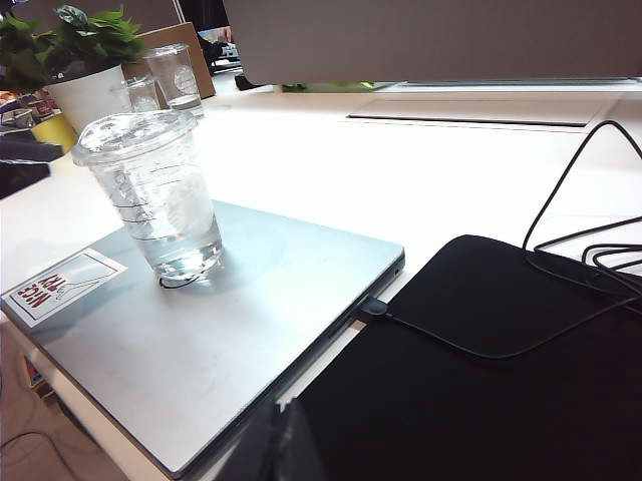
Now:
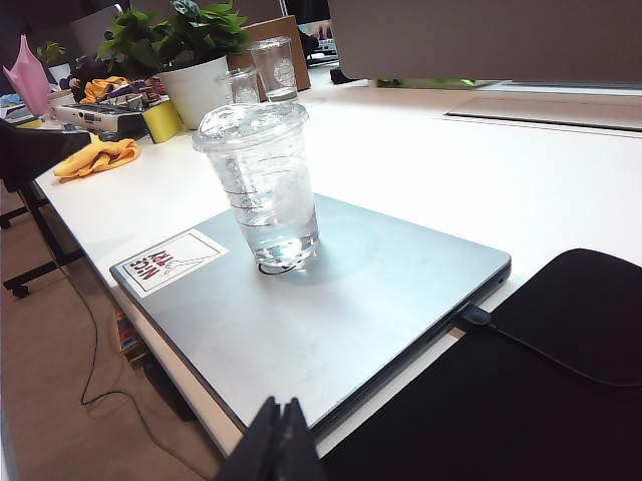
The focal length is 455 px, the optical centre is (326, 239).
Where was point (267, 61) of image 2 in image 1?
[165, 69]
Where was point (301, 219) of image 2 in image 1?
[200, 229]
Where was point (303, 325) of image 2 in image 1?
[206, 336]
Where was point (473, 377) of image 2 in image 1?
[373, 366]
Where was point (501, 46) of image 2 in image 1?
[393, 50]
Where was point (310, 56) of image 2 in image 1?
[214, 63]
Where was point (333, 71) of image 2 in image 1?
[238, 77]
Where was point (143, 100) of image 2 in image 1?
[34, 115]
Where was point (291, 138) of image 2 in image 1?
[179, 146]
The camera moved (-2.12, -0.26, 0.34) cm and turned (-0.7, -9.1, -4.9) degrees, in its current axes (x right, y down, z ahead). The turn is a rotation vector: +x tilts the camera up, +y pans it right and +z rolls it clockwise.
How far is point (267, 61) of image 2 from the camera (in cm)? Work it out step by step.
In image 1: (165, 69)
Lens distortion: small
Corrected for the turn = (165, 69) rotated by (0.7, 9.1, 4.9) degrees = (257, 60)
Shift in x = 257 - 267 = -10 px
Pixels from centre = 257 - 326 = -69 px
Depth = (focal length * move right - pixels from centre * move ahead) / shift = (455 * (-2.12) - (-69) * 0.34) / (-10) = (-964.6 - (-23.46)) / (-10) = -941.14 / (-10) = 94.1 cm
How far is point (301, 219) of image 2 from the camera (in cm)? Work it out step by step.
In image 1: (200, 229)
Lens distortion: small
Corrected for the turn = (200, 229) rotated by (0.7, 9.1, 4.9) degrees = (277, 216)
Shift in x = 277 - 301 = -24 px
Pixels from centre = 277 - 326 = -49 px
Depth = (focal length * move right - pixels from centre * move ahead) / shift = (455 * (-2.12) - (-49) * 0.34) / (-24) = (-964.6 - (-16.66)) / (-24) = -947.94 / (-24) = 39.5 cm
